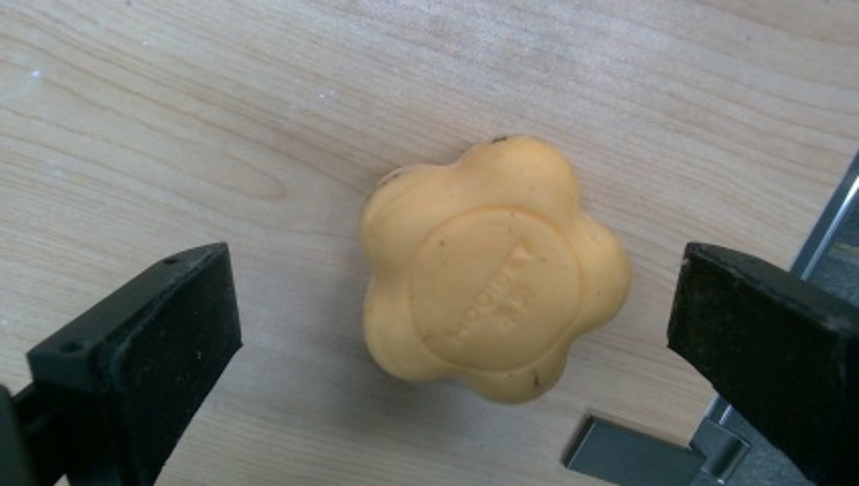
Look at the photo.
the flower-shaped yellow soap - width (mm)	59
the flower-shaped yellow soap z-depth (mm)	93
